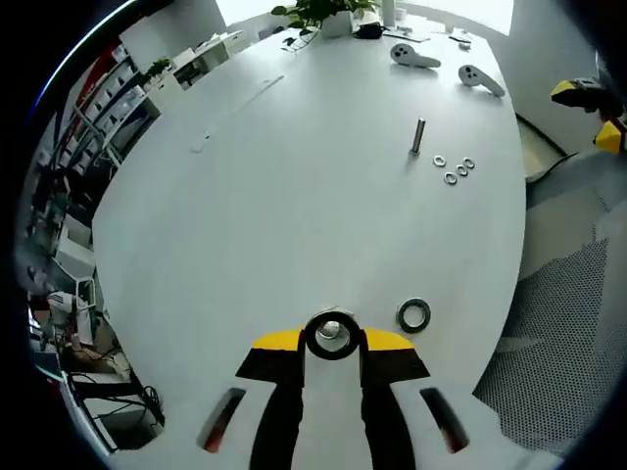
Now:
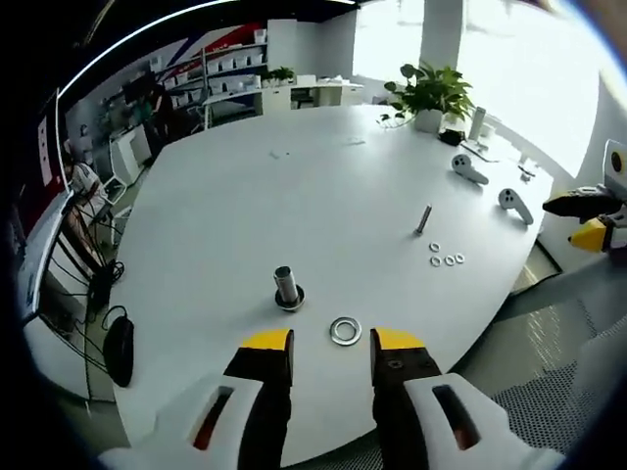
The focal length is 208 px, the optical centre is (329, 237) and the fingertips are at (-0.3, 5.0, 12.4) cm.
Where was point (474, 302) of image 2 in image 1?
[504, 206]
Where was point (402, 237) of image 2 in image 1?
[402, 165]
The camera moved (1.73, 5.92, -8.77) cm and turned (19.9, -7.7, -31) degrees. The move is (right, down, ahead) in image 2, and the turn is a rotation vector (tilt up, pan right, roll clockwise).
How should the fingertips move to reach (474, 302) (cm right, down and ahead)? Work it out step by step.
Match in image 1: (504, 206)
Lens distortion: too large to triangulate
Depth by eye ≈ 23.9 cm
Right of the camera ≈ 21.2 cm
Down from the camera ≈ 9.4 cm
Offset = (right, down, depth) - fingertips = (21.2, 9.4, 23.9) - (-0.3, 5.0, 12.4) = (21.5, 4.4, 11.5) cm
Between the fingers? no
